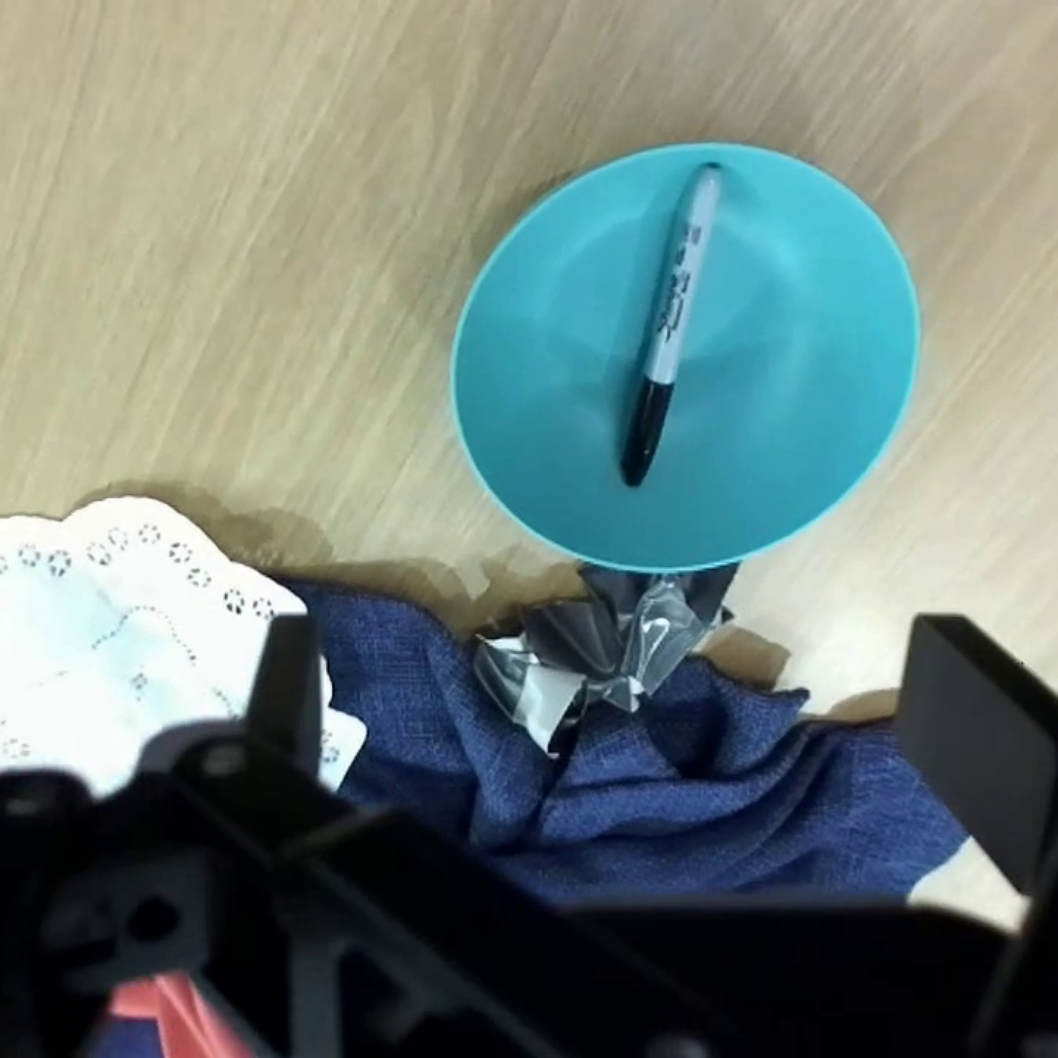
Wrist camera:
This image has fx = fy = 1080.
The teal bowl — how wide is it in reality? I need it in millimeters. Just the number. 172
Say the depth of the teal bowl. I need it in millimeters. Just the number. 451
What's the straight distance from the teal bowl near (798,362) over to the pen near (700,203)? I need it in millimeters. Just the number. 87
